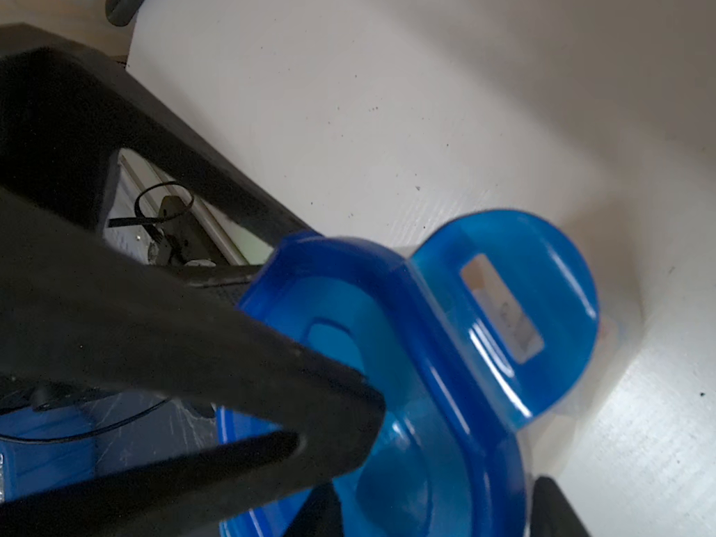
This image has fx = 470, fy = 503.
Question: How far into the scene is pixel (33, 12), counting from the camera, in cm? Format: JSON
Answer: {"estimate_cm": 48.7}

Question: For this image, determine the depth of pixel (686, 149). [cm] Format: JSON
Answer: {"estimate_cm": 16.3}

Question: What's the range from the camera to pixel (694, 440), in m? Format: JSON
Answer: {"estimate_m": 0.173}

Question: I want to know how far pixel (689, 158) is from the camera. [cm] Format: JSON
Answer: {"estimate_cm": 16.3}

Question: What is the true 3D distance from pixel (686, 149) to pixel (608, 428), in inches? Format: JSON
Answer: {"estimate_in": 4.5}

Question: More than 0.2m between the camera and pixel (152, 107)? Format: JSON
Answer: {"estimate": false}

